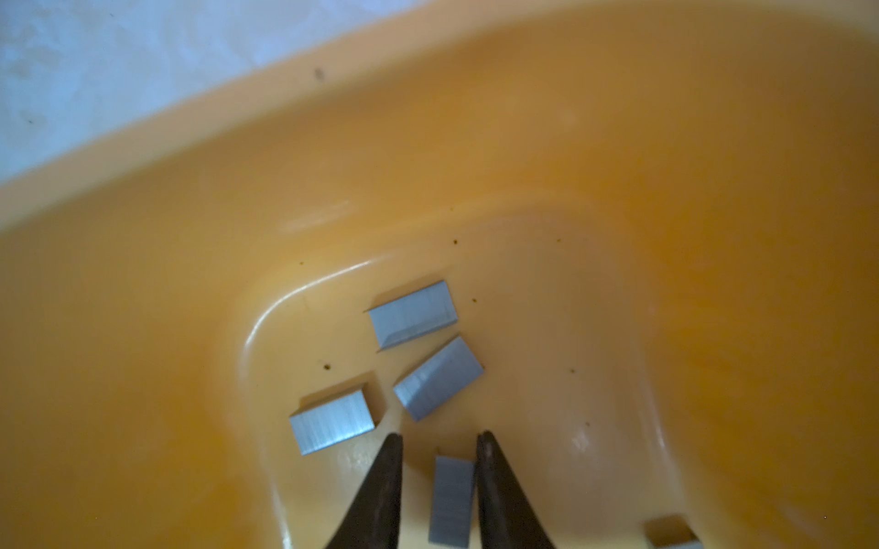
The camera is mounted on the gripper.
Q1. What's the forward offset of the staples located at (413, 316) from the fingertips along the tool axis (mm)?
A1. 19 mm

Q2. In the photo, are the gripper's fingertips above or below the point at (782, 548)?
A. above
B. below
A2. A

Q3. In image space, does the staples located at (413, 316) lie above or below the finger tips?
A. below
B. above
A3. B

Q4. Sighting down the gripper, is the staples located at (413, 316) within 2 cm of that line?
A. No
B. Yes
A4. A

